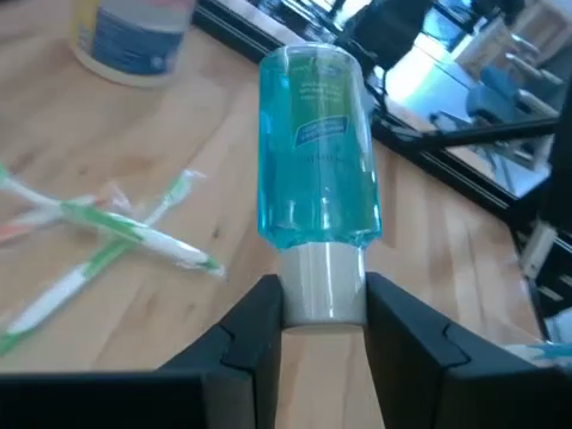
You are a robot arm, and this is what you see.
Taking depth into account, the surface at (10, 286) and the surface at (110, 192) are 10.2 cm apart.
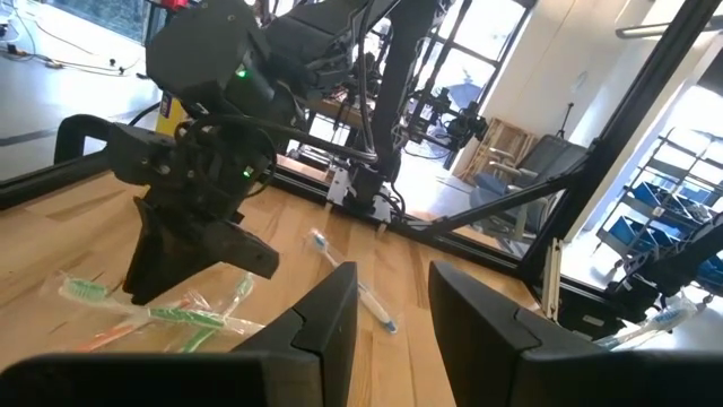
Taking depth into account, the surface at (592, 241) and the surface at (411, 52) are 438.8 cm apart.
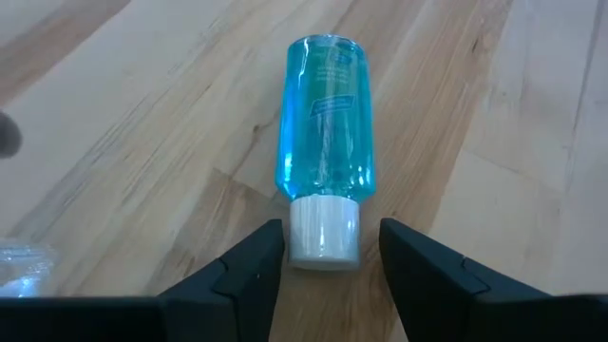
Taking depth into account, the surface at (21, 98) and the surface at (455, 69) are 18.9 cm apart.
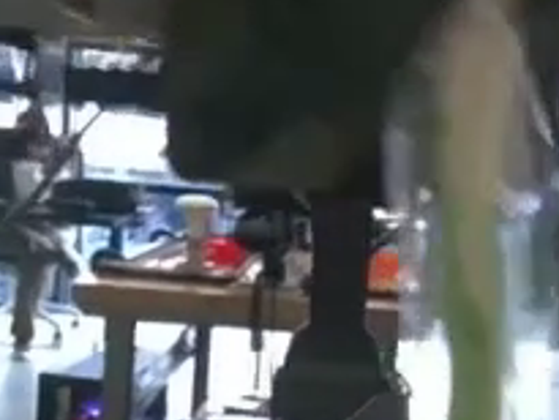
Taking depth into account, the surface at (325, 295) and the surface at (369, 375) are 6.4 cm apart.
